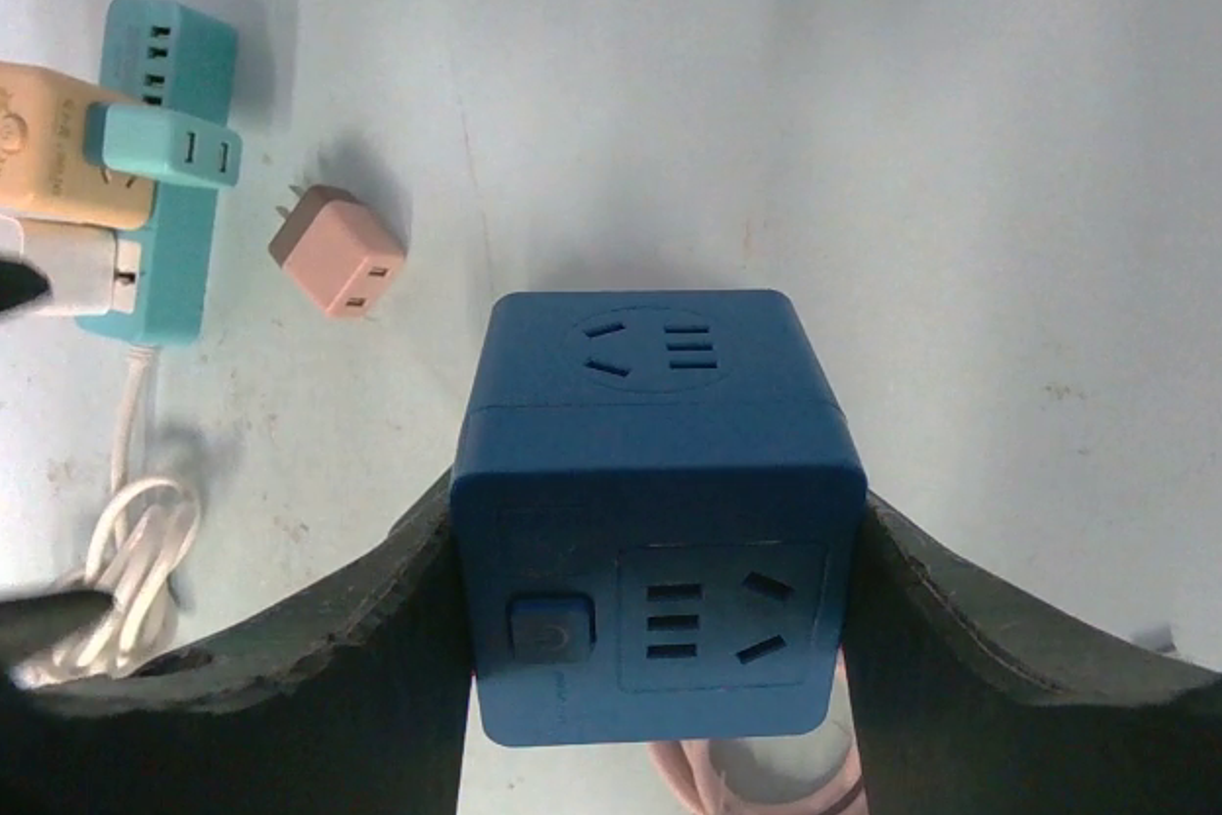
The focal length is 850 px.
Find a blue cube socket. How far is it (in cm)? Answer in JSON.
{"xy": [660, 477], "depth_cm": 11.4}
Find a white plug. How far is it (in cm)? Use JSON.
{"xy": [79, 253], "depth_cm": 37.6}
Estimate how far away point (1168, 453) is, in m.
0.275
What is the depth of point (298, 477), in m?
0.401
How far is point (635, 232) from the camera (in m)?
0.336
